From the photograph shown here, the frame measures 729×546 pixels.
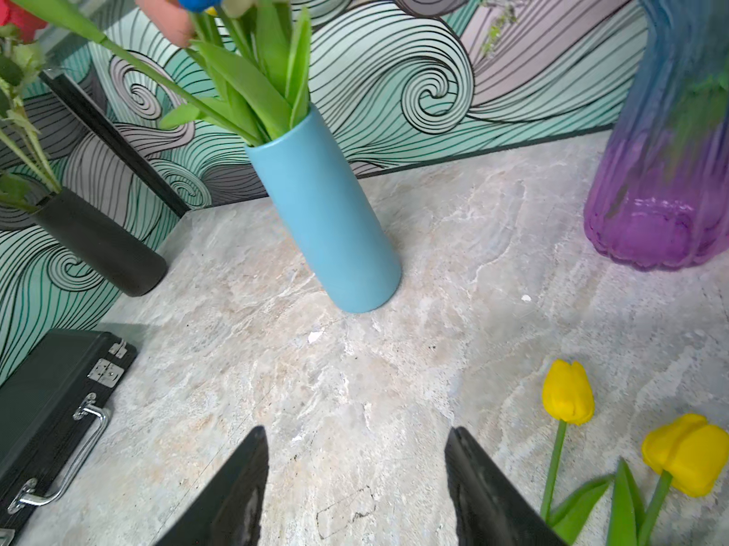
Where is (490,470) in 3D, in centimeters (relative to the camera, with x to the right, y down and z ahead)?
(3.1, 4.5, 7.7)

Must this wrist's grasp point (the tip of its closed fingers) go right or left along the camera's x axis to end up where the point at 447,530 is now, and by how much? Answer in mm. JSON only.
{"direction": "right", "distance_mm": 66}

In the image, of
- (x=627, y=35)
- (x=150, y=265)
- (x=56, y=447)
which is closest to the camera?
(x=627, y=35)

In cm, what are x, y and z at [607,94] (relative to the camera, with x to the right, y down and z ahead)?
(33.4, -23.1, 43.3)

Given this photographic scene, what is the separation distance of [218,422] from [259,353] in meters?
0.09

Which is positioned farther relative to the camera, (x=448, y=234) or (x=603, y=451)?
(x=448, y=234)

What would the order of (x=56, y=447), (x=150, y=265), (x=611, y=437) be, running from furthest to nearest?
(x=150, y=265)
(x=56, y=447)
(x=611, y=437)

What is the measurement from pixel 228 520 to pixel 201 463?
35.8cm

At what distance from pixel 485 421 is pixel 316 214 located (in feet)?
0.76

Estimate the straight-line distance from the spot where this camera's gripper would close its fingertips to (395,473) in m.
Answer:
0.22

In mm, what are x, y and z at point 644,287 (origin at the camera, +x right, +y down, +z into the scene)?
(261, 13, 297)

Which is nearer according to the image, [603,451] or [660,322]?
[603,451]

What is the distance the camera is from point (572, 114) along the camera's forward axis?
463 millimetres

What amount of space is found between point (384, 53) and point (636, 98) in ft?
1.12

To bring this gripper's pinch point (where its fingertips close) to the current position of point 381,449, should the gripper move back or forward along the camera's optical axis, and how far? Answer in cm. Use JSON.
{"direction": "forward", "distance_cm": 19.7}

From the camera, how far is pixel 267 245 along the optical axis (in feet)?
1.90

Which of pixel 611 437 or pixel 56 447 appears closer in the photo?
pixel 611 437

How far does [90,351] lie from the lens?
1.496ft

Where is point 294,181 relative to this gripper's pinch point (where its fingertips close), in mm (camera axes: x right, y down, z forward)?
(-59, -125, 170)

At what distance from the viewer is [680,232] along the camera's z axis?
0.847ft

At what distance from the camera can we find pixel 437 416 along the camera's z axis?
292 mm

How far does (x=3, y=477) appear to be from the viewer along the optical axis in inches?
14.37

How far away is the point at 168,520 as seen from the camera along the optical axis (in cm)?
32.3

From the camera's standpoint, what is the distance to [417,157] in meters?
0.57

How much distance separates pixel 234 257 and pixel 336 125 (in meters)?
0.31

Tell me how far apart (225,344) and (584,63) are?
0.62 meters

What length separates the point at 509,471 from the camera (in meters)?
0.25
